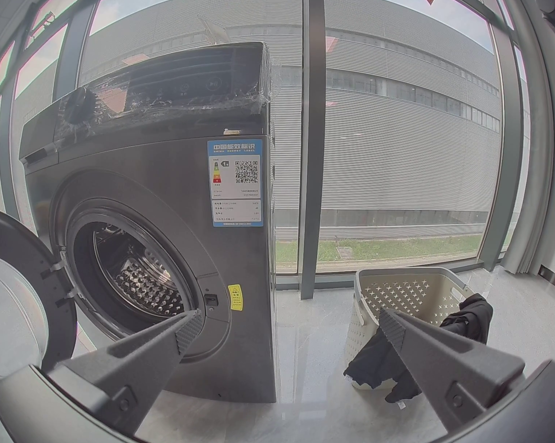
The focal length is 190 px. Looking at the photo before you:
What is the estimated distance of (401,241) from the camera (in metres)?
0.984

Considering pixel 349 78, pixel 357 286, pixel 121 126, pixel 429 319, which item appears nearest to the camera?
pixel 121 126

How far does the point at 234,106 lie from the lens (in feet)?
0.614

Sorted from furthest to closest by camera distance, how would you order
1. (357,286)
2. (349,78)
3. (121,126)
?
(349,78)
(357,286)
(121,126)

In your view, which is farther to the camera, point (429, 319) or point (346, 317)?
point (346, 317)

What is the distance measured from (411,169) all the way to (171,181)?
3.507 ft

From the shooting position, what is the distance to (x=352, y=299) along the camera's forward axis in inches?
35.31

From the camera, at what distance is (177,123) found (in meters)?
0.193

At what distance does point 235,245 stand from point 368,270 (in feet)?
1.560

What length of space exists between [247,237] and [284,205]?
2.184ft

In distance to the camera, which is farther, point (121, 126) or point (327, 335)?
point (327, 335)

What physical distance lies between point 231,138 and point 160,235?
174mm

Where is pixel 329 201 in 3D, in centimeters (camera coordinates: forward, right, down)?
(90.6, 25.6, -9.9)

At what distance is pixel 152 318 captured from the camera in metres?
0.395

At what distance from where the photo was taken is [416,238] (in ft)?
3.210

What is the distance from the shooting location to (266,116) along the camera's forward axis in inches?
7.95

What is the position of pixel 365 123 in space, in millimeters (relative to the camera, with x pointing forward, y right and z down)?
(772, 413, -465)

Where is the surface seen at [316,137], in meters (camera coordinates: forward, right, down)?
(0.668, 0.145, -0.317)

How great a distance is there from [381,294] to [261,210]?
58.2 centimetres

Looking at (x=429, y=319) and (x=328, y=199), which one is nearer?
(x=429, y=319)

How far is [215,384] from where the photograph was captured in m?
0.391

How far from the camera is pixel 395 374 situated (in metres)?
0.313

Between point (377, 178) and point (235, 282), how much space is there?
0.871m
